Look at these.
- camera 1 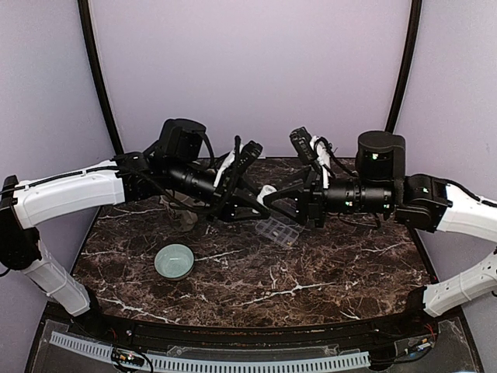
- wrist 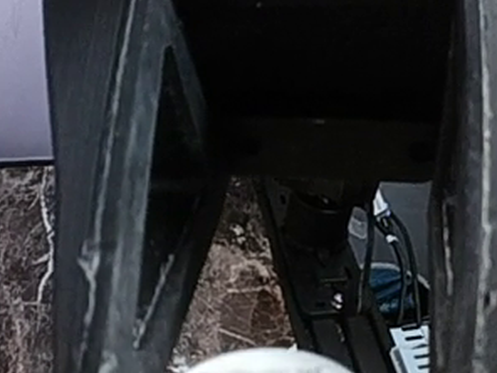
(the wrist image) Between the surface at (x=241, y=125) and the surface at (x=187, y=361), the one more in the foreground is the surface at (x=241, y=125).
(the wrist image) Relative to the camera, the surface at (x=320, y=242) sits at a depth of 54.3 centimeters.
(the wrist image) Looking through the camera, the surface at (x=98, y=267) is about 7.0 centimeters away.
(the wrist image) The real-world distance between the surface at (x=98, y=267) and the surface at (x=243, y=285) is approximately 46.6 centimeters.
